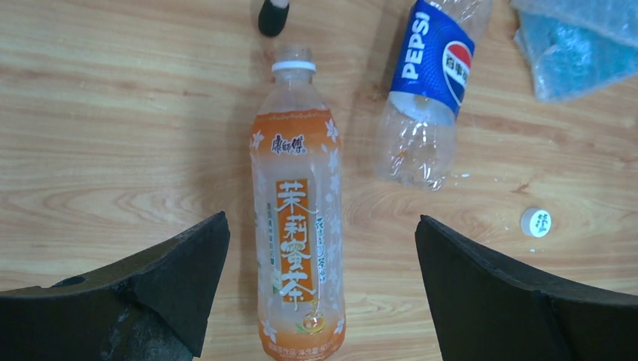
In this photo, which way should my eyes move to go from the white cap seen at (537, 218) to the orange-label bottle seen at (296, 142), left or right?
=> left
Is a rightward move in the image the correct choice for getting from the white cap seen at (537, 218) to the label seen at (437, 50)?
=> no
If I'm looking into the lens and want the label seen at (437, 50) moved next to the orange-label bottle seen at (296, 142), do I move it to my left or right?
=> right
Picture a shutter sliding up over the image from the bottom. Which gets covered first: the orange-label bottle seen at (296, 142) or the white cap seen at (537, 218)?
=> the white cap
